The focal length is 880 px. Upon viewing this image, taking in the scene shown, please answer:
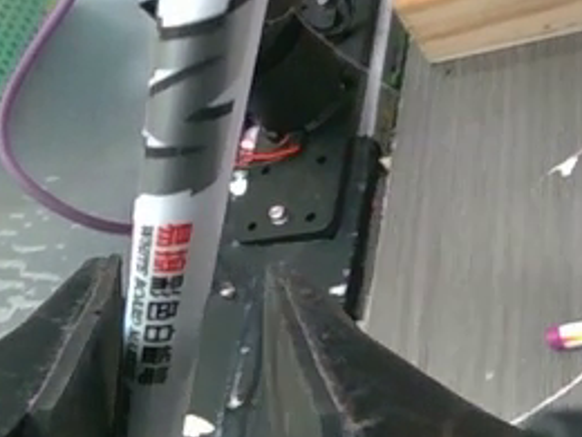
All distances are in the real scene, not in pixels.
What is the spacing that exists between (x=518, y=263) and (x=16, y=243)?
1.280 ft

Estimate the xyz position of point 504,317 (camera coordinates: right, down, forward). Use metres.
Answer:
(0.097, 0.045, 0.418)

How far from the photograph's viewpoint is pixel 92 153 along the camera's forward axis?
66.9 centimetres

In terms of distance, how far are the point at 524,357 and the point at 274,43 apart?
21.8 cm

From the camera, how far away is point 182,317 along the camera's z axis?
0.11 m

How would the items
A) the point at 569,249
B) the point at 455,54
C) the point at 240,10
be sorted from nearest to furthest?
the point at 240,10 → the point at 569,249 → the point at 455,54

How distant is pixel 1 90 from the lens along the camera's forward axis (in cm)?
75.5

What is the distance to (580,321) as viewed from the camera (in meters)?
0.40

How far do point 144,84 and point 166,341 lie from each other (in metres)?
0.60

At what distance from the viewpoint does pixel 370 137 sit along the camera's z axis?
52.4 centimetres

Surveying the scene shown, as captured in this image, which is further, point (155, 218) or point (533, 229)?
point (533, 229)

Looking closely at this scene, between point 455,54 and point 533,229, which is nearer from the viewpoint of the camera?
point 533,229

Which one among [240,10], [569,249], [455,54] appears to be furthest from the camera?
[455,54]

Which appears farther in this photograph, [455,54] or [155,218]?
[455,54]

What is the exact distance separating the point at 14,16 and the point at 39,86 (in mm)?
66

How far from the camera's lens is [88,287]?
0.12m

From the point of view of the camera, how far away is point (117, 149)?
656 mm

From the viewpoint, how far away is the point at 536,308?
412 mm

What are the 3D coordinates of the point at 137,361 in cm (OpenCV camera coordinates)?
(-2.0, 1.8, 11.3)

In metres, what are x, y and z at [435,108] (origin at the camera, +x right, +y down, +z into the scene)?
(0.082, -0.063, 0.511)

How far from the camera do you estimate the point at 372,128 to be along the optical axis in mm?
530

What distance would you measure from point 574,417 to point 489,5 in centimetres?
47.1

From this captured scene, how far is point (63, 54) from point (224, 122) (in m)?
0.74
